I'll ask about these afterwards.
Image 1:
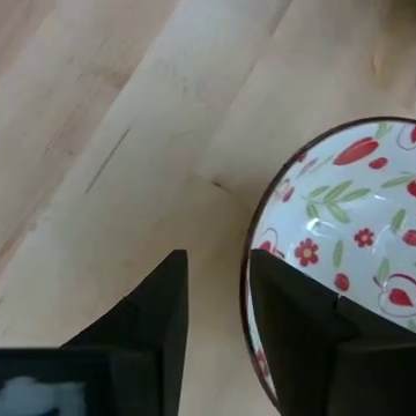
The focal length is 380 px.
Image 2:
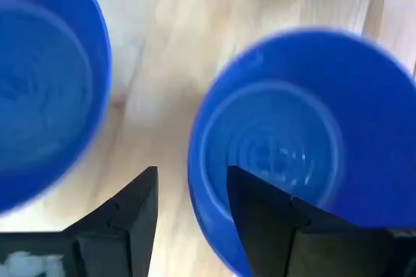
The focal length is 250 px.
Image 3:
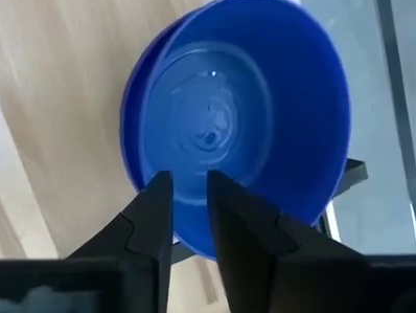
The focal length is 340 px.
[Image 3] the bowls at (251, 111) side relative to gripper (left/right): right
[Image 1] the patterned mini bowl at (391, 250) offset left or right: 84 millimeters to the right
